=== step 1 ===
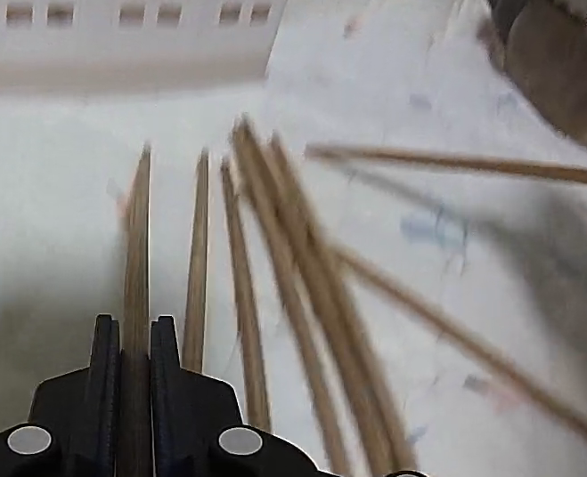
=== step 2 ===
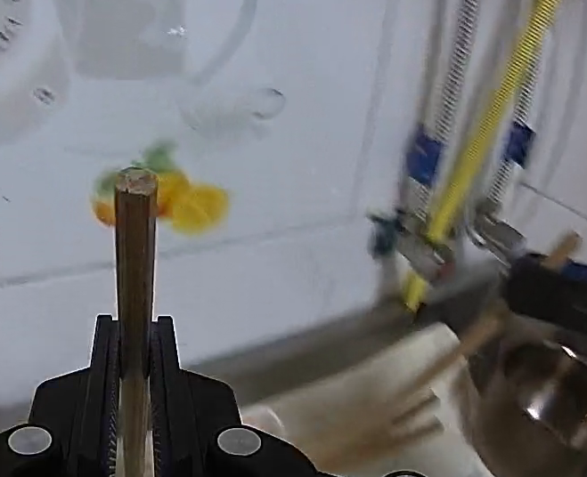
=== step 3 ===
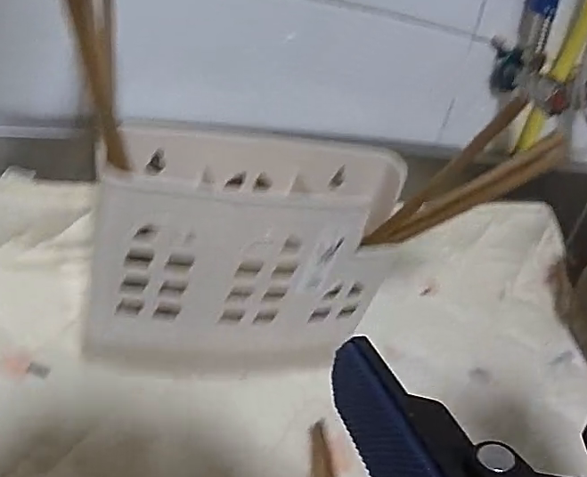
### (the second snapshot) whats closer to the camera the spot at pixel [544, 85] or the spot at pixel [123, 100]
The spot at pixel [123, 100]

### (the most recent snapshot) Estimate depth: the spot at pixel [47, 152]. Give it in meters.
Roughly 0.329 m

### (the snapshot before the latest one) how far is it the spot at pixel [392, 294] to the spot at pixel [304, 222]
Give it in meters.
Roughly 0.193 m

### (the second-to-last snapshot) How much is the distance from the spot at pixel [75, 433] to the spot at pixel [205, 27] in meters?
Roughly 0.270 m

